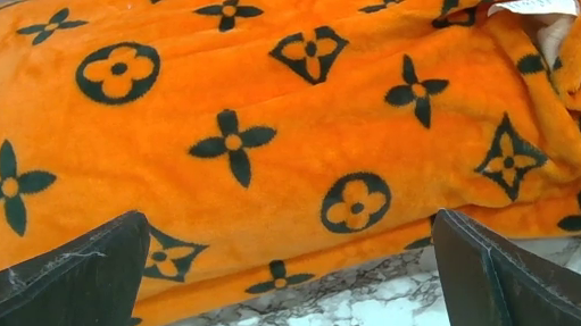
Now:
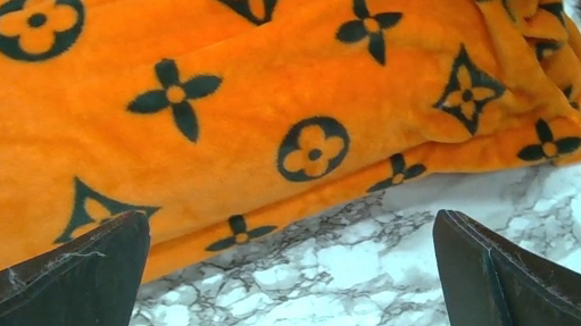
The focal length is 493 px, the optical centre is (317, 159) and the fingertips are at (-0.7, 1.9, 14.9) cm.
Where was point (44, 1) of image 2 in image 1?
[127, 52]
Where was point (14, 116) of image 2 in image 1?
[89, 151]
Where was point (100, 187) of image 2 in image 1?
[157, 222]
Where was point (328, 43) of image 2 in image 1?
[376, 105]
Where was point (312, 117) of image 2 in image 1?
[357, 173]
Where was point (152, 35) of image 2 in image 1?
[217, 88]
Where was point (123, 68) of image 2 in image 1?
[188, 116]
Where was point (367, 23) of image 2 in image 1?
[415, 88]
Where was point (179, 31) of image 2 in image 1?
[241, 85]
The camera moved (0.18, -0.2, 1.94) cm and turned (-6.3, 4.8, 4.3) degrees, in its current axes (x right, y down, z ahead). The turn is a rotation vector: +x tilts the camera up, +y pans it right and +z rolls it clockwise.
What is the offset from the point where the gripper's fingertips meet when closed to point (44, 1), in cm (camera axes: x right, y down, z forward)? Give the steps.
In image 1: (127, 52)
Lens distortion: small, but the shift is too small to rely on once the turn is undone
Depth by eye ≈ 31.7 cm
Right of the camera ≈ -17.8 cm
Down from the camera ≈ -10.3 cm
Offset = (right, down, depth) - fingertips = (-17.8, -10.3, 31.7) - (-0.7, 1.9, 14.9) = (-17.1, -12.2, 16.8) cm
Between the fingers? no
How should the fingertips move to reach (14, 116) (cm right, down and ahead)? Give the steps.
In image 1: (89, 151)
Lens distortion: small, but the shift is too small to rely on once the turn is undone
Depth by eye ≈ 29.1 cm
Right of the camera ≈ -18.1 cm
Down from the camera ≈ -2.6 cm
Offset = (right, down, depth) - fingertips = (-18.1, -2.6, 29.1) - (-0.7, 1.9, 14.9) = (-17.4, -4.5, 14.2) cm
Between the fingers? no
